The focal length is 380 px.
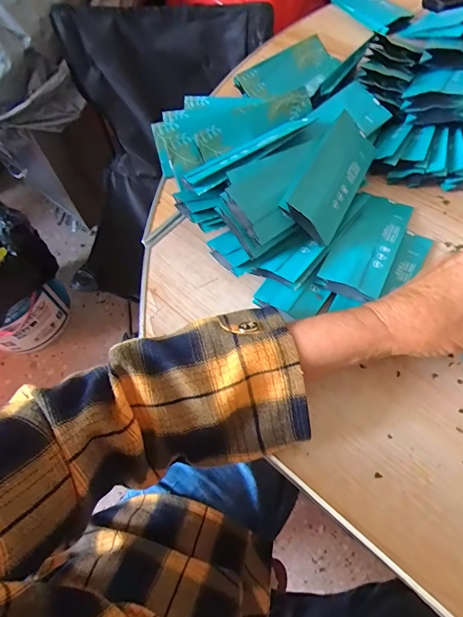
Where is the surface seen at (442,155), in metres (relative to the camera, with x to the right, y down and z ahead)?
(0.208, -0.151, 0.371)

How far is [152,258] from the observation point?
371mm

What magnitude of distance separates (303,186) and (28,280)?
31.41 inches

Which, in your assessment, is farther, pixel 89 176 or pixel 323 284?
pixel 89 176

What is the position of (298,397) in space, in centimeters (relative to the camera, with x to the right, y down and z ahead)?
(4.5, 6.0, 25.4)

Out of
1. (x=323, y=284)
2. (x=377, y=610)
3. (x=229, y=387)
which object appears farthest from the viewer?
(x=377, y=610)

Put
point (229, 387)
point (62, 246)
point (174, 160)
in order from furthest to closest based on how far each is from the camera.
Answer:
point (62, 246) → point (174, 160) → point (229, 387)

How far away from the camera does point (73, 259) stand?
1.30m

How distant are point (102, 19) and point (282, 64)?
1.391ft

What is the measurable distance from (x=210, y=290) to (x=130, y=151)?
0.70m

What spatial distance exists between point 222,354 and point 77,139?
0.91m

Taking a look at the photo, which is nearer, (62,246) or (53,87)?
(53,87)

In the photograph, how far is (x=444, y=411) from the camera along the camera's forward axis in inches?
11.64

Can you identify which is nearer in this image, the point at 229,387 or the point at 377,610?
the point at 229,387

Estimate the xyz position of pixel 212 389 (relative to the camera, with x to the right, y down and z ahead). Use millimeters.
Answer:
(-13, 54, 250)

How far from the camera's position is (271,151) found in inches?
13.54

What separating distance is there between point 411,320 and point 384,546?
0.16 metres

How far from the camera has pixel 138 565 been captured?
1.157 ft

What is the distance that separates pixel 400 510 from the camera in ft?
0.88

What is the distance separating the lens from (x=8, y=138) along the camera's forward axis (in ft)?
4.55

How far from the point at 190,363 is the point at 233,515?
27.3 centimetres

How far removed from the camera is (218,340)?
26.4 cm

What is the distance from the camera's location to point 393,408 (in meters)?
0.30
